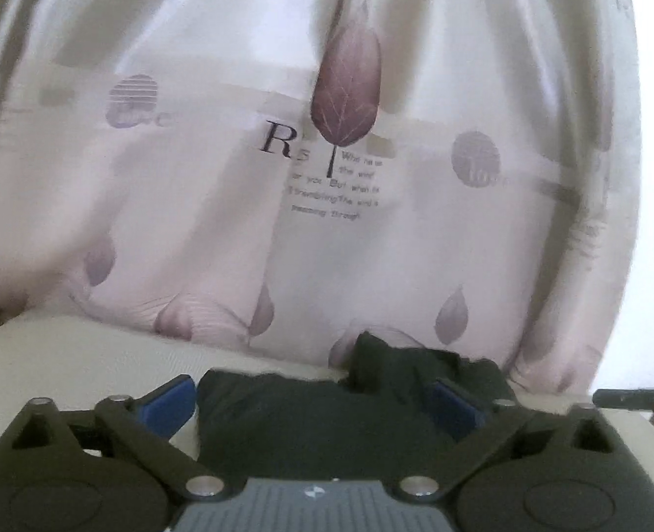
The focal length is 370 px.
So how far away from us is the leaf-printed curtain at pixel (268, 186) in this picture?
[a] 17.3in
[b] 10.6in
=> [a] 17.3in
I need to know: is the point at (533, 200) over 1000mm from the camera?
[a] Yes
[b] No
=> [b] No
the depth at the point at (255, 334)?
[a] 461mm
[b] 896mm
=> [a] 461mm
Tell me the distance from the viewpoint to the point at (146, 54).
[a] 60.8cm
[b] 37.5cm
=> [b] 37.5cm
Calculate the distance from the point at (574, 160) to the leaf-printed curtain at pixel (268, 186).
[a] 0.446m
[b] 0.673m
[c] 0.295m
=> [a] 0.446m
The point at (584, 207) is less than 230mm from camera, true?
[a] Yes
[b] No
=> [b] No
